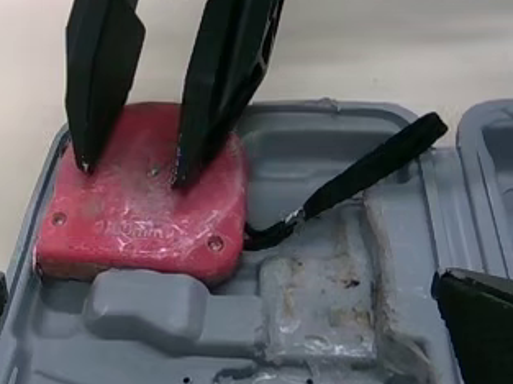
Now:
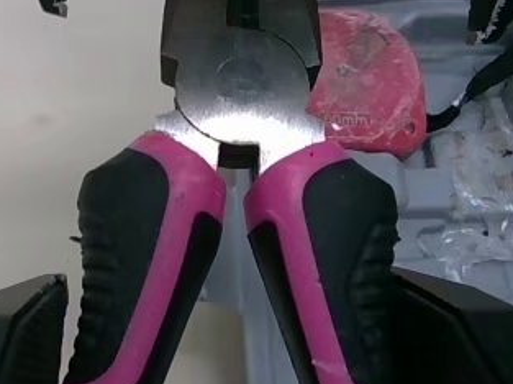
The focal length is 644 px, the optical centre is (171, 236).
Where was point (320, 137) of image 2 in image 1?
moved
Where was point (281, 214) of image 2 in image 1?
moved
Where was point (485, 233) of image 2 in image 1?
[310, 383]
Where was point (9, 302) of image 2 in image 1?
on the gripper
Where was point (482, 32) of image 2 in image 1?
moved
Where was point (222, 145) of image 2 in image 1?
moved
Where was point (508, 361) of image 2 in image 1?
on the gripper
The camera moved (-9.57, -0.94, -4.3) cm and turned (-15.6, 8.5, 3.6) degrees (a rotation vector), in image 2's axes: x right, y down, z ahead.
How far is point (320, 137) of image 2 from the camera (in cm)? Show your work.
In image 1: it moved, so can't triangulate
Depth by eye ≈ 10.3 cm
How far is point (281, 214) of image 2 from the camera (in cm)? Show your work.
In image 1: it moved, so can't triangulate
Depth by eye ≈ 8.6 cm
